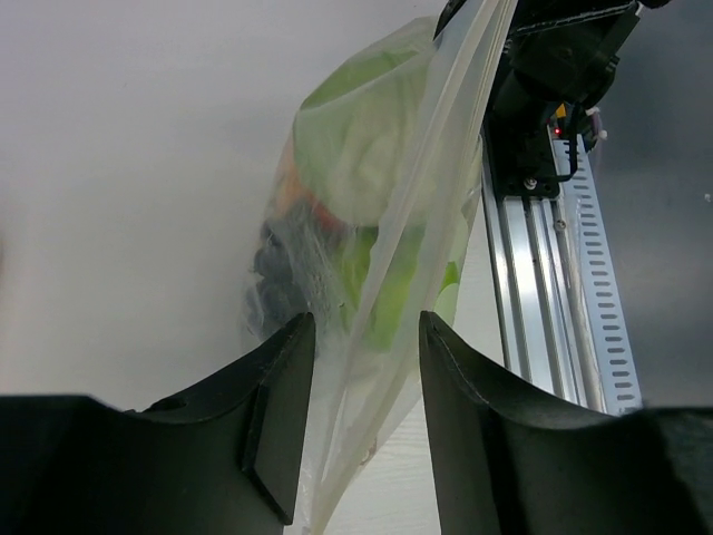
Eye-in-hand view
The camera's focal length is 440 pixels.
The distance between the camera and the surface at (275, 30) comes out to 18 inches.
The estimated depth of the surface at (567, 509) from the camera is 2 inches.
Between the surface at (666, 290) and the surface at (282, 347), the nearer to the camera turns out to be the surface at (282, 347).
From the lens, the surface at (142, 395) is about 13 inches away.
